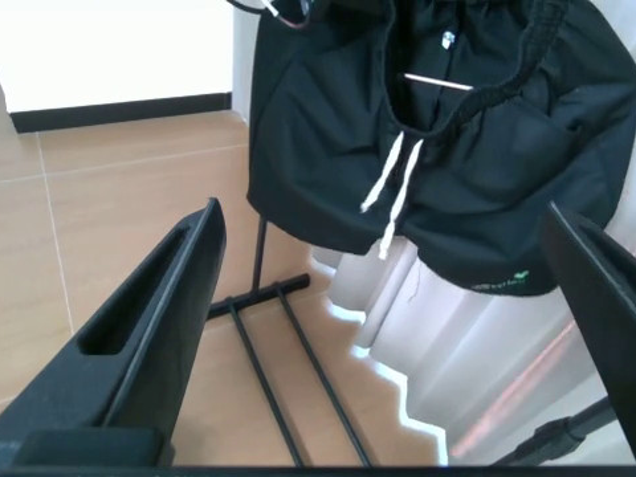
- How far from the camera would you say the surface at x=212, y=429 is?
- 44.0 inches
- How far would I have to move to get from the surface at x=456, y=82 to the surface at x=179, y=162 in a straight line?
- 54.6 inches
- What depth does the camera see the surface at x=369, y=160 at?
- 22.7 inches
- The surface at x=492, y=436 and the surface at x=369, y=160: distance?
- 30.8 inches
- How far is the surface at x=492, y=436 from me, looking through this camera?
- 38.5 inches
